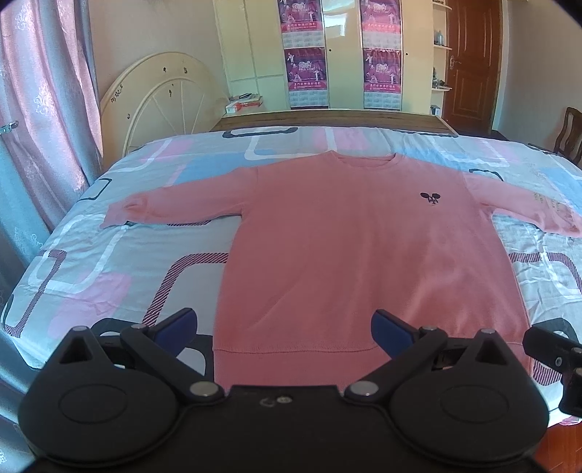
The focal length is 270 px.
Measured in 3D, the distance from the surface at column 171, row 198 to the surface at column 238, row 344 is 0.414 m.
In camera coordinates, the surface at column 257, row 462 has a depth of 0.038 m.
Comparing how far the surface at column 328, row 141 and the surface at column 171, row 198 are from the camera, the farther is the surface at column 328, row 141.
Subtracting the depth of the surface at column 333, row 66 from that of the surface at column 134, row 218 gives -1.592 m.
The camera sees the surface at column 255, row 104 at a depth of 2.301 m.
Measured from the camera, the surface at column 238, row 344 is 0.329 m away.
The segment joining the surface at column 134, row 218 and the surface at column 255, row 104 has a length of 2.175 m.
